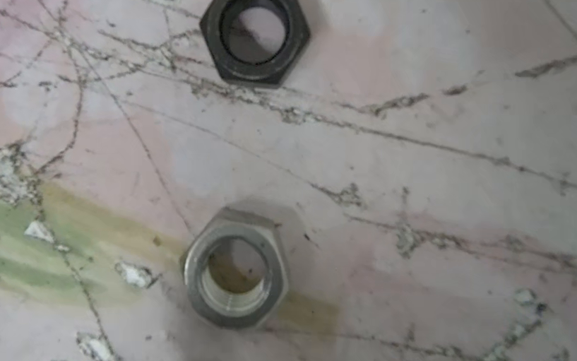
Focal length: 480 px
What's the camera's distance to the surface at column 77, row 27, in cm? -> 11.7 centimetres or so.
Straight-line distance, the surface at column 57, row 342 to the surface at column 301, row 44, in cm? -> Best guess: 9.4 centimetres.
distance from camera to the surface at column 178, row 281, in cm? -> The depth is 12.3 centimetres.
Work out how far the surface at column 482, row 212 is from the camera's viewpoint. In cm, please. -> I'd estimate 12.3 centimetres.
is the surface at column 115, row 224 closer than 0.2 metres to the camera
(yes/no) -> yes
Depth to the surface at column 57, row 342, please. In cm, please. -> Around 12.3 centimetres.
